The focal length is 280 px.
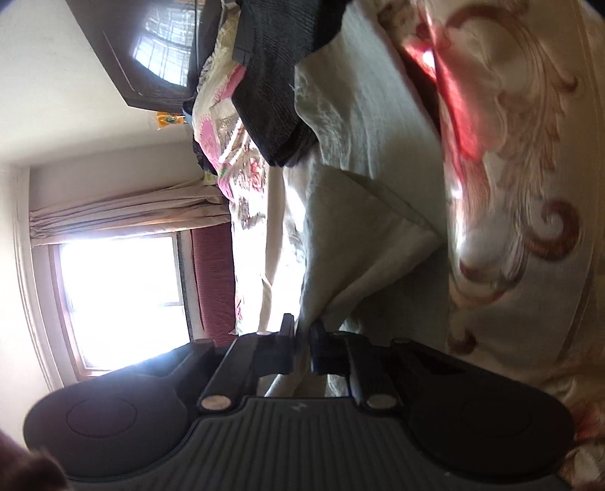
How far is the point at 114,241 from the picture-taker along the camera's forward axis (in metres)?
2.25

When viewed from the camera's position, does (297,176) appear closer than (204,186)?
Yes

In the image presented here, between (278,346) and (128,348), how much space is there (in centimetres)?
296.9

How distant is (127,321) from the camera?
234.3 centimetres

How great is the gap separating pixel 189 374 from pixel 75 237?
2647 millimetres

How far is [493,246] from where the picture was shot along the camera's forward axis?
74 mm

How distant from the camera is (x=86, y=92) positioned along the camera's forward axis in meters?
1.07

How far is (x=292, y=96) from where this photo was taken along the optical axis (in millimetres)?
231

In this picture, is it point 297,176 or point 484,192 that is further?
point 297,176

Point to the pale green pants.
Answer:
[359, 212]

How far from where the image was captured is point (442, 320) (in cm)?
12.2

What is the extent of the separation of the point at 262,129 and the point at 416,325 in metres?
0.24

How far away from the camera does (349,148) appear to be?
0.17 metres

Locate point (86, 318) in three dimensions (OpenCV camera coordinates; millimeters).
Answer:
(-2107, 659, 2172)

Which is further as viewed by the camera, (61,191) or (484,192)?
(61,191)

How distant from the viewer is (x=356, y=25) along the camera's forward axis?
0.11m

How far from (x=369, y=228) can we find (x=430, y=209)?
0.100 ft

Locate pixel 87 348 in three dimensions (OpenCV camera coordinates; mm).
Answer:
(-2168, 980, 2179)
